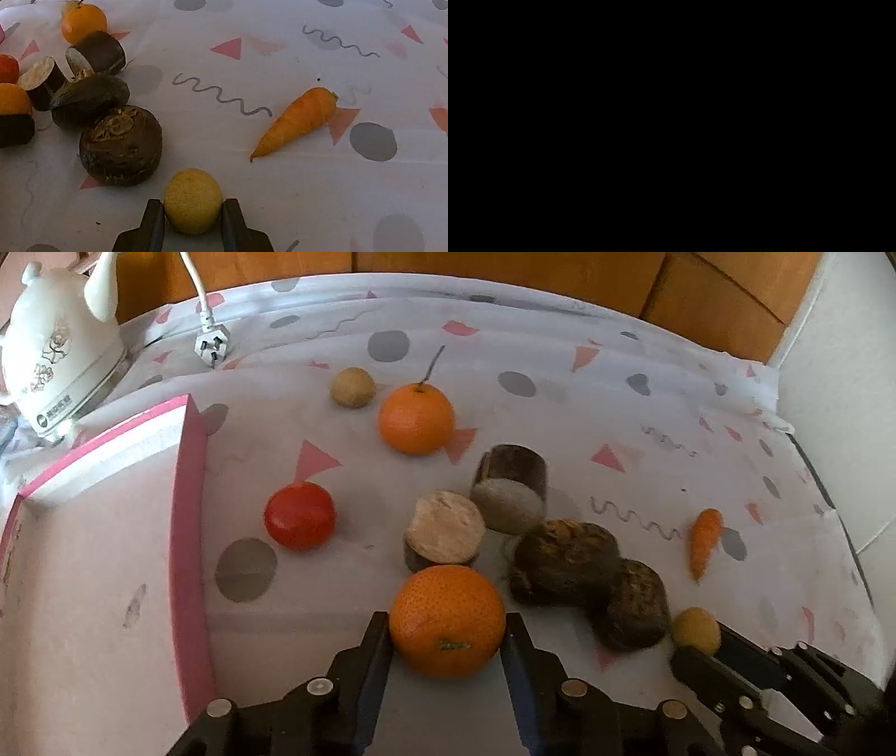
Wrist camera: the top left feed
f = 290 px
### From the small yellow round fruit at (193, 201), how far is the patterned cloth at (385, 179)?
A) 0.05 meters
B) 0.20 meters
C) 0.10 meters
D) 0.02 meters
C) 0.10 meters

